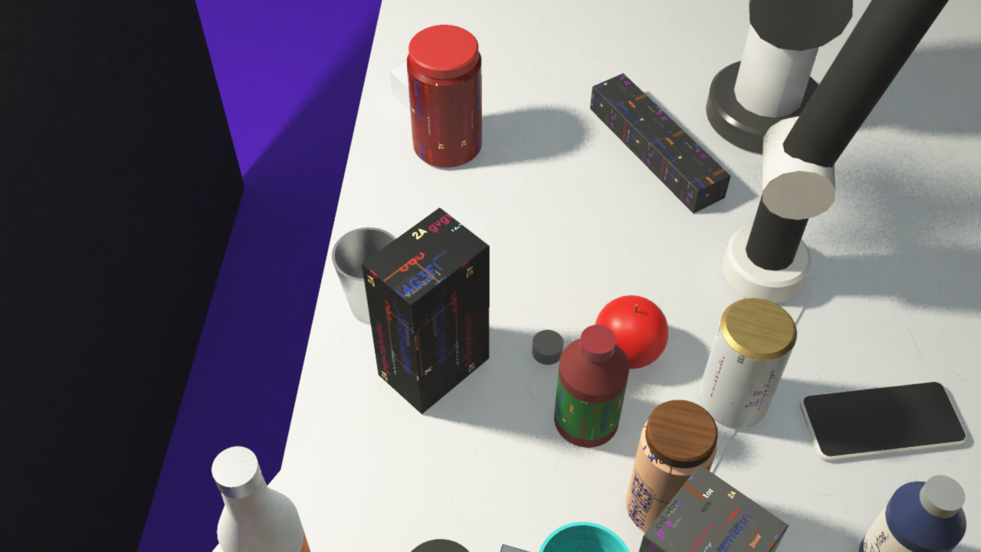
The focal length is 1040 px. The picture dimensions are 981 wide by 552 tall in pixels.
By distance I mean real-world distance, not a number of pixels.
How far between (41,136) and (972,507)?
1.056m

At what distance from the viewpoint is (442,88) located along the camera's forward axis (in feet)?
3.569

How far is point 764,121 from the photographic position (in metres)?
1.187

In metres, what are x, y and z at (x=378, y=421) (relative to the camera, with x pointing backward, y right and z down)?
(-0.982, -0.105, 0.137)

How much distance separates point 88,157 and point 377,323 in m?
0.613

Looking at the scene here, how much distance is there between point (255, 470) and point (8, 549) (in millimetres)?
658

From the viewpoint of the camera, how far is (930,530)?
2.655 feet

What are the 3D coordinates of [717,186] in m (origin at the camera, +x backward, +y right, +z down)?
(-1.133, 0.247, -0.097)

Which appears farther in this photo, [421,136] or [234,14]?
[234,14]

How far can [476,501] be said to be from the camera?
93.2 cm

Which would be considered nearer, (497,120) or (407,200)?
(407,200)

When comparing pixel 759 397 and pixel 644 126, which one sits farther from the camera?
pixel 644 126

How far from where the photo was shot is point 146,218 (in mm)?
1548

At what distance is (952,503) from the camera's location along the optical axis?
2.610ft

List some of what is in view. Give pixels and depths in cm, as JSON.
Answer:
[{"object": "box", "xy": [659, 142], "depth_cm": 116.2}]

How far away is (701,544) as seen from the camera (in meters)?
0.703

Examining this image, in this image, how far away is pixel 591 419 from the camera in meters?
0.925

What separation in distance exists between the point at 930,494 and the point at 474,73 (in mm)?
597
